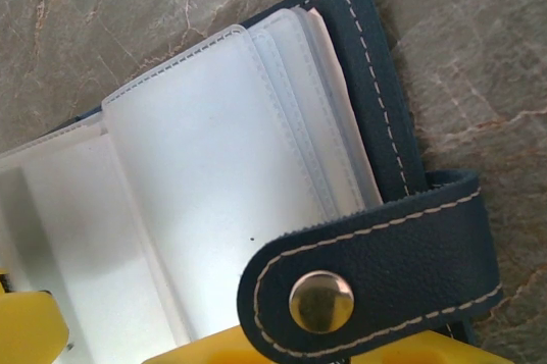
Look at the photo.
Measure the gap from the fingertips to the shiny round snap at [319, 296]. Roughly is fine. about 0.04 m
